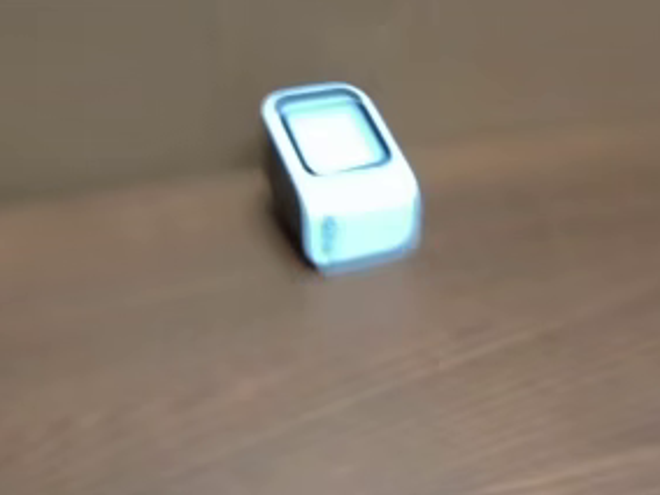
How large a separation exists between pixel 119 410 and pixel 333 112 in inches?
11.00

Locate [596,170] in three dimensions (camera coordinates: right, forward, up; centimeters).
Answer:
(24.3, 71.0, 6.9)

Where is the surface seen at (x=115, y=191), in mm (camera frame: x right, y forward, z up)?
(-184, 642, 47)

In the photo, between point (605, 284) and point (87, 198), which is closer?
point (605, 284)

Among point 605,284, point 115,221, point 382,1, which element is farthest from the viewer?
point 382,1

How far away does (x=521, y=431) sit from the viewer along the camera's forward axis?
1.454ft

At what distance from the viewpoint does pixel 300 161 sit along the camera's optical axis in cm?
55.2

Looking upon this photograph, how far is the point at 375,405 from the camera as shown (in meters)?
0.454

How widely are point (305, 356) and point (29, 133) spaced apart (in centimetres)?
31.1

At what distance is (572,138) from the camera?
0.762 meters

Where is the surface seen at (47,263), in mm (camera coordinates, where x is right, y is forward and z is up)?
(-211, 553, -12)

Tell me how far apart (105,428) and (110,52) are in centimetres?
31.4

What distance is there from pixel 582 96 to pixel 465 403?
438 mm

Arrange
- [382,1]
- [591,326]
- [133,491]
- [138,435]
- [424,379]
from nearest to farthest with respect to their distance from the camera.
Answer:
[133,491] < [138,435] < [424,379] < [591,326] < [382,1]

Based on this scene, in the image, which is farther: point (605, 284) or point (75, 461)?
point (605, 284)

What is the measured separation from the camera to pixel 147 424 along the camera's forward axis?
1.416 ft

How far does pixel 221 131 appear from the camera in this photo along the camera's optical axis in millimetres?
668

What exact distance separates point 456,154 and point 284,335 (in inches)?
12.02

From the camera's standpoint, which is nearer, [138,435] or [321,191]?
[138,435]

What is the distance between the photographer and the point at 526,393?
18.46 inches

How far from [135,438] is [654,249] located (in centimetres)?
42.3

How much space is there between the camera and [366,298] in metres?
0.538

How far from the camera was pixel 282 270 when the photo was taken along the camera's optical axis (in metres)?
0.559
